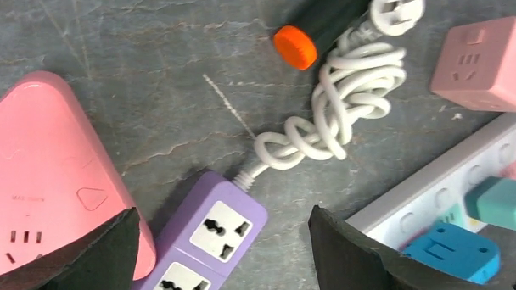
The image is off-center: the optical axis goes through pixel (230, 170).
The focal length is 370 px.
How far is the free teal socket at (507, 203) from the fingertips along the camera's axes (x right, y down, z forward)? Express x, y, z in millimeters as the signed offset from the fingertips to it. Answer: (229, 8, 149)
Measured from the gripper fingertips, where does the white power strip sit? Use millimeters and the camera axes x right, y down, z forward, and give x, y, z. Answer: (170, 9, 164)
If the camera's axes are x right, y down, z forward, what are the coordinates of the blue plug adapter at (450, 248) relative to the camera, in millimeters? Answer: (176, 63, 292)
